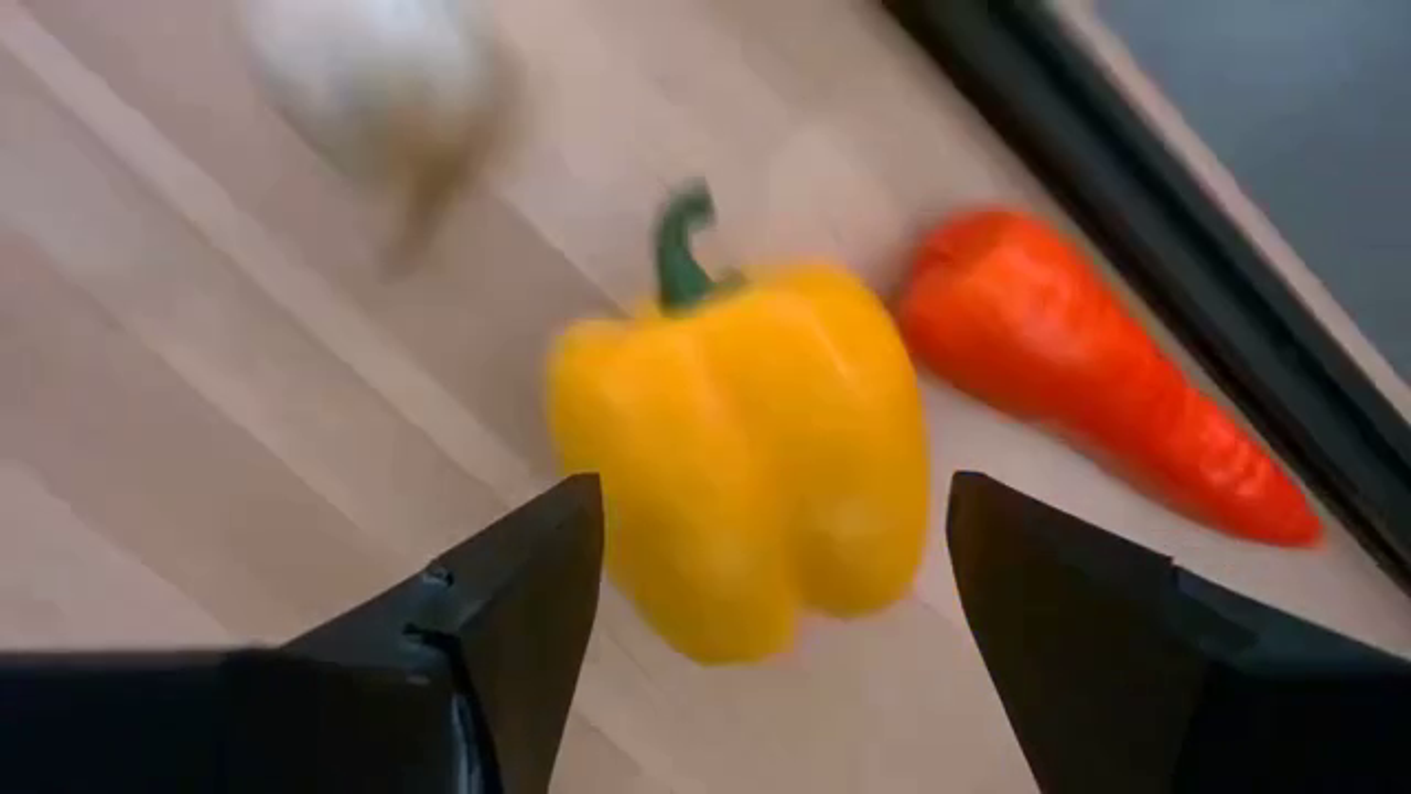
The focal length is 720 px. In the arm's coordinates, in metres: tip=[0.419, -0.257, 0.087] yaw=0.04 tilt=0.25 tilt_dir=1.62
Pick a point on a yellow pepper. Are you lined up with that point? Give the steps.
Yellow pepper: pixel (752, 453)
Spot straight below the gripper: (764, 497)
Gap right in the image ≈ -0.002 m
Gap up in the image ≈ 0.007 m
Image right, in the arm's axes = (cos(yaw), sin(yaw)) = (cos(0.04), sin(0.04)) = (0.999, 0.040)
Image up, in the arm's axes = (-sin(yaw), cos(yaw)) = (-0.040, 0.999)
Move = gap right × image right + gap up × image up = -0.002 × (0.999, 0.040) + 0.007 × (-0.040, 0.999) = (-0.002, 0.007) m
Goal = tip + move = (0.419, -0.257) + (-0.002, 0.007) = (0.417, -0.250) m
Distance to move = √((-0.002)² + 0.007²) = 0.007 m
Lined up (within 0.02 m)? 0.007 < 0.02, so yes
